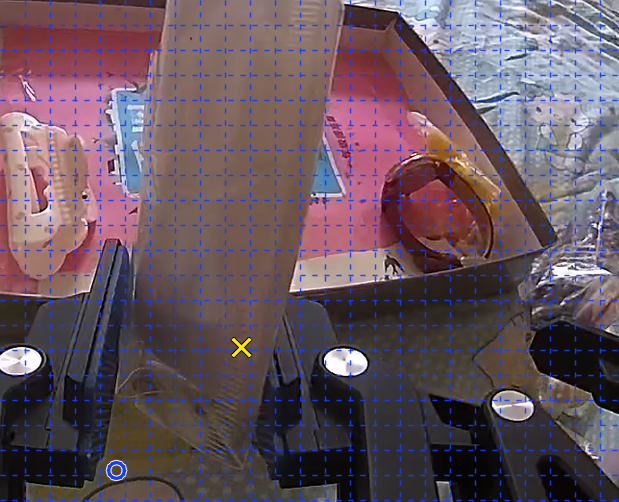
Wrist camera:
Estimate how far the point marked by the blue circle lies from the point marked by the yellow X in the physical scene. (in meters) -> I'd say 0.128 meters.
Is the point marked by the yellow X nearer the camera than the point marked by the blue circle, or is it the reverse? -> It's the point marked by the yellow X.
